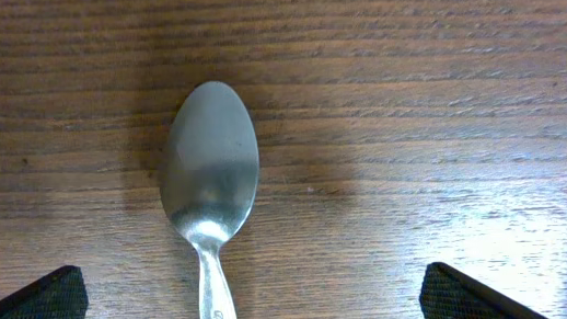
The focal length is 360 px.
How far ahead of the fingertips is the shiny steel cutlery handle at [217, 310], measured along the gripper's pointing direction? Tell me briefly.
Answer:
0.9 cm.
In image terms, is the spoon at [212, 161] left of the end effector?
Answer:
yes
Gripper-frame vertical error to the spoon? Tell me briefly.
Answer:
A correction of 2.8 cm up.
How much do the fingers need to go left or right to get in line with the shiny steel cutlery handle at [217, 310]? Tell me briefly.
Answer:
1.2 cm left or so.
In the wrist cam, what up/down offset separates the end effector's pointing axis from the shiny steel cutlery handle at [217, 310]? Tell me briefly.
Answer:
Estimate: 2.1 cm down.
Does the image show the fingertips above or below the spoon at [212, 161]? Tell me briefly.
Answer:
The fingertips appear below the spoon at [212, 161] in the image.
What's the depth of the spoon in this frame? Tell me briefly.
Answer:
Maybe 9.9 cm.
